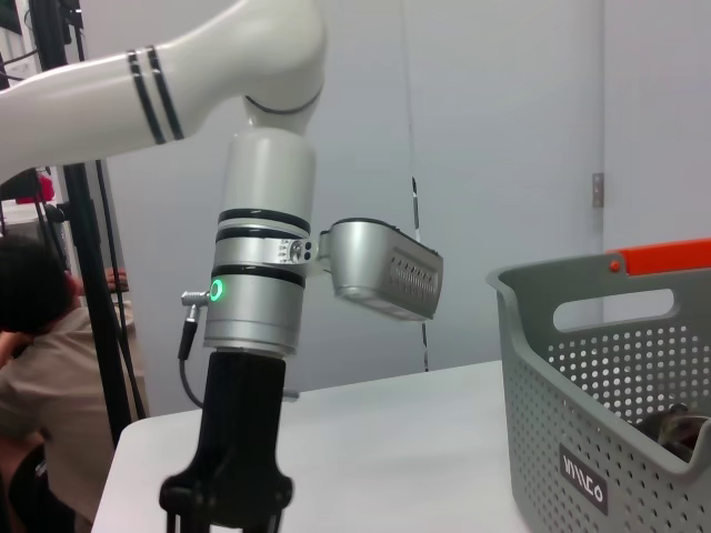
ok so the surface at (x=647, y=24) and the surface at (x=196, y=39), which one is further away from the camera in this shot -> the surface at (x=647, y=24)
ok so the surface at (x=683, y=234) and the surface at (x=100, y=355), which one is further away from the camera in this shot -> the surface at (x=100, y=355)
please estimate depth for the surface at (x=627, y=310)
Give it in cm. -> roughly 88.8 cm
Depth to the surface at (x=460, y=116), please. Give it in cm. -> roughly 86.3 cm
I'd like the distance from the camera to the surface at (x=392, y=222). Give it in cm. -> roughly 89.9 cm
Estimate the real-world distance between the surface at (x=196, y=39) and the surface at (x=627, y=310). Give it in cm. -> roughly 67.9 cm
